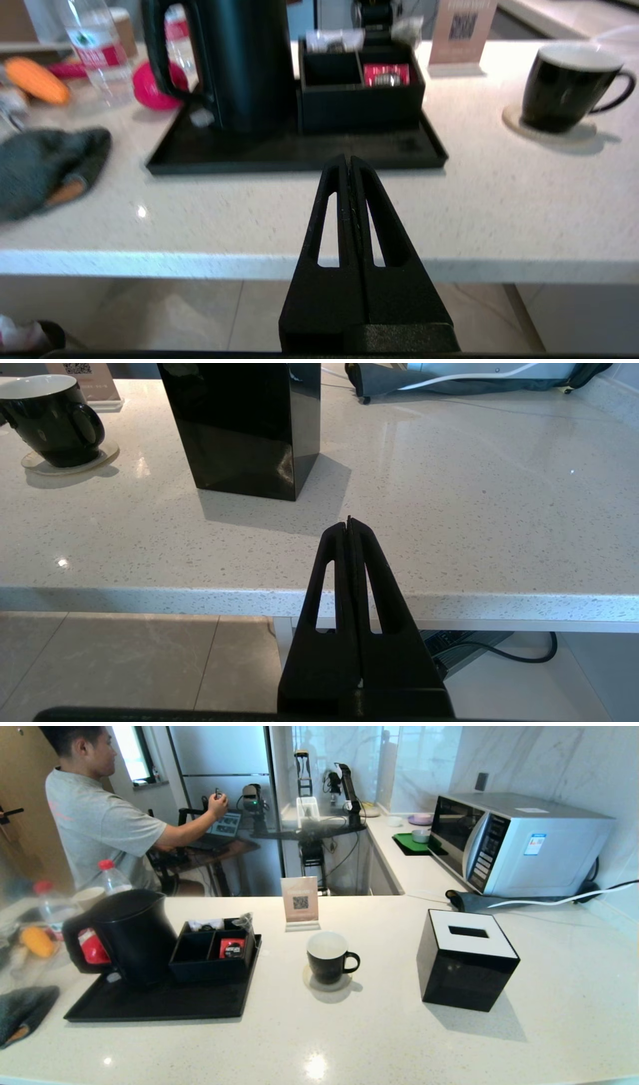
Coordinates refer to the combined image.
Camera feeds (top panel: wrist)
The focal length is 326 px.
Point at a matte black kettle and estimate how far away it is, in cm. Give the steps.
Position in the image: (249, 65)
Edges: (151, 68), (292, 68)
Apparent span = 292 - 151 = 141 px
True span ≈ 17.1 cm
Depth = focal length · true span / apparent span = 326 · 17.1 / 141 = 39.5 cm
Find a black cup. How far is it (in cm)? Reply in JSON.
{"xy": [559, 84], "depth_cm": 39.6}
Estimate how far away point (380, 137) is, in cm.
42.9
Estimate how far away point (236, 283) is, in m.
1.247
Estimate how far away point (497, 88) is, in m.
0.513
